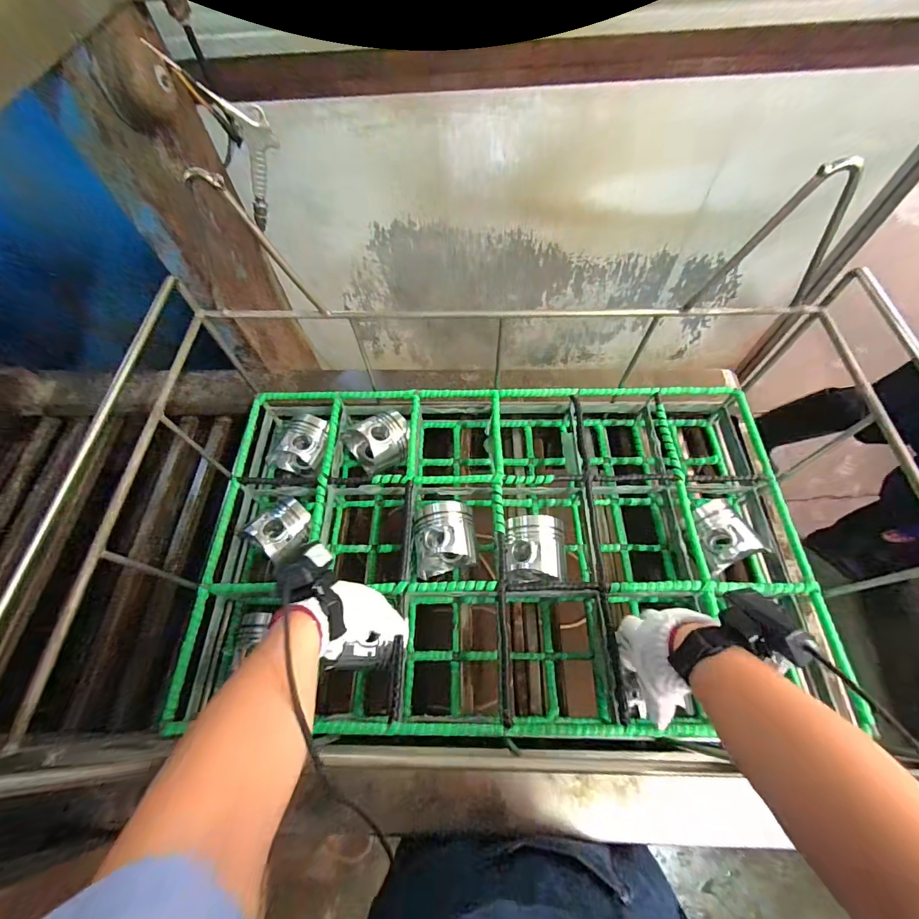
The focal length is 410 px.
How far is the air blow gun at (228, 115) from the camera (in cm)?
63.2
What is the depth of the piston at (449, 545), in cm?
60.4
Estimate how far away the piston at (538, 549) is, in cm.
60.0
